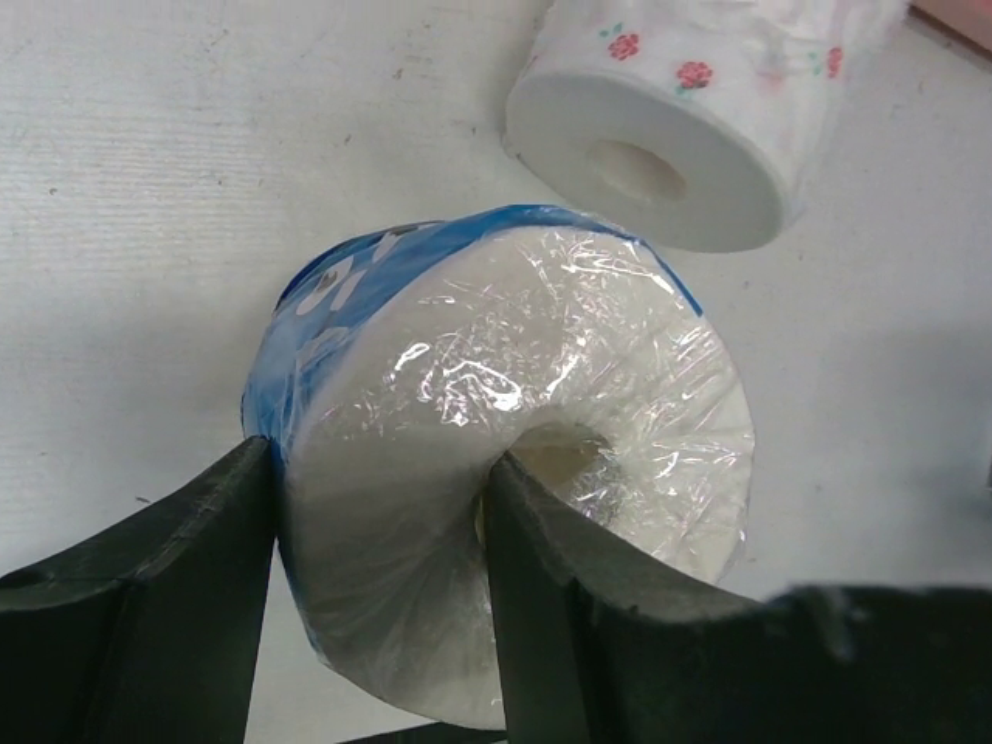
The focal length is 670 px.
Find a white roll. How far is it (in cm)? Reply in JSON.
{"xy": [675, 101], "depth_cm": 19.4}
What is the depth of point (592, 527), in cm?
9.6
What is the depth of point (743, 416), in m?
0.15
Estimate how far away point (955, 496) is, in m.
0.42
